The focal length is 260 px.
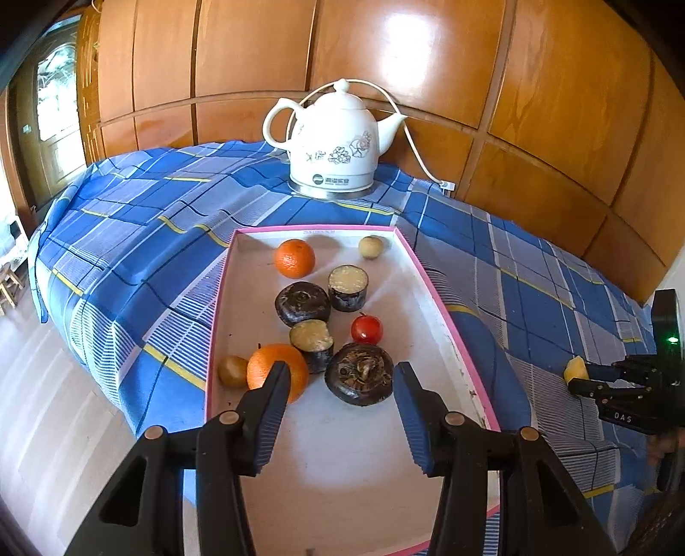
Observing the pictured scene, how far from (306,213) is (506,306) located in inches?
11.68

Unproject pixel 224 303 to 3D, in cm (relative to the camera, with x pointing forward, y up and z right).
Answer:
(20.9, -0.4, -9.8)

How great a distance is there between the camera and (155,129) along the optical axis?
0.608 m

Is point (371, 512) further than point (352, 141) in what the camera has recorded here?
No

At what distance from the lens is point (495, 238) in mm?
404

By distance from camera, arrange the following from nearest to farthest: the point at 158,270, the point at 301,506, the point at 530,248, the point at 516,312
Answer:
the point at 301,506, the point at 158,270, the point at 516,312, the point at 530,248

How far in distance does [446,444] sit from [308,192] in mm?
406

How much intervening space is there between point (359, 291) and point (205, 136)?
741 mm

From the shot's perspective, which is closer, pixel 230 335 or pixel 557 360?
pixel 230 335

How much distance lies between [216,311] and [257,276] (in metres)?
0.077

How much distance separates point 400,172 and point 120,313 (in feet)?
1.850

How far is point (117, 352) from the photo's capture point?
0.540ft

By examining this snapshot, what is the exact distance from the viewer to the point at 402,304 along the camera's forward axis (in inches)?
9.99

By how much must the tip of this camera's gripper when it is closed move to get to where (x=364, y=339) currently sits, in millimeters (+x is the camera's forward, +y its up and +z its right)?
(70, 3, 19)

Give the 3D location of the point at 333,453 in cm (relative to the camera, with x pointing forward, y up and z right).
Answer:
(15.4, -10.3, -0.5)

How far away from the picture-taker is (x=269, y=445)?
0.252 ft

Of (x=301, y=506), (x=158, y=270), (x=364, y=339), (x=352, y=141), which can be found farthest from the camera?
(x=352, y=141)

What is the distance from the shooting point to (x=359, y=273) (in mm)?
237

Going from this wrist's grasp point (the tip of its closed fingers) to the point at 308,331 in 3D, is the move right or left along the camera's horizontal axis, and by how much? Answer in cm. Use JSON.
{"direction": "left", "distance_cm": 2.3}

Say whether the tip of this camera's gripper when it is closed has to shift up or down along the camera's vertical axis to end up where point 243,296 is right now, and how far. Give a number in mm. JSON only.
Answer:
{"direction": "up", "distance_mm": 36}

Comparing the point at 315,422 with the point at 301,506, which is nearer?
the point at 301,506

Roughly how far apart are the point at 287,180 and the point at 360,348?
1.227ft

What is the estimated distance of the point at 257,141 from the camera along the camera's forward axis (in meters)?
0.582

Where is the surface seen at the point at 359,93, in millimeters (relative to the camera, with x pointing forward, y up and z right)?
(427, 430, 41)

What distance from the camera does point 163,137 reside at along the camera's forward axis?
0.623 meters

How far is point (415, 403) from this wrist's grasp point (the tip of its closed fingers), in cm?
5.2

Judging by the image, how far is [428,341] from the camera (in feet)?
0.745
